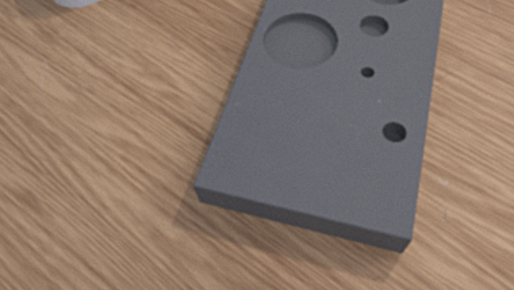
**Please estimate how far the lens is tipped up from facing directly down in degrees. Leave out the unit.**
31

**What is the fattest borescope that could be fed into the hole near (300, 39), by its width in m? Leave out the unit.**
0.04

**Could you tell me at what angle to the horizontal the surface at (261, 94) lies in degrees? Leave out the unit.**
0

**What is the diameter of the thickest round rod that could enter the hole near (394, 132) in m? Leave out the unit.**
0.01

